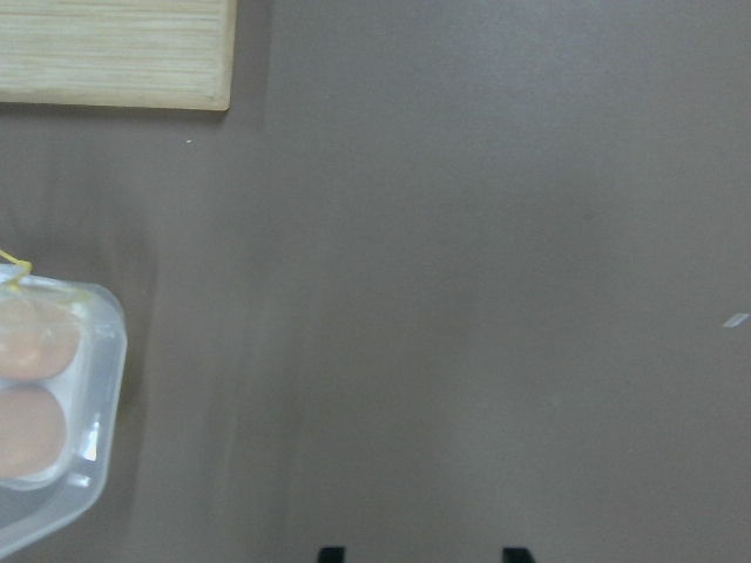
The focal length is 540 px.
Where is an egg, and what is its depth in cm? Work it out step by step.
Position in the image: (32, 419)
Edges: (33, 386), (33, 473)
Size in pixels = 473 - 386 = 87 px
Physical size ~ 3.9 cm
Distance = focal length * physical size / size in pixels = 540 * 3.9 / 87 = 24.2 cm
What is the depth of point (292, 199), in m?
0.28
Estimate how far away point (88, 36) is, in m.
0.28
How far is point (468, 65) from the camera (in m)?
0.28
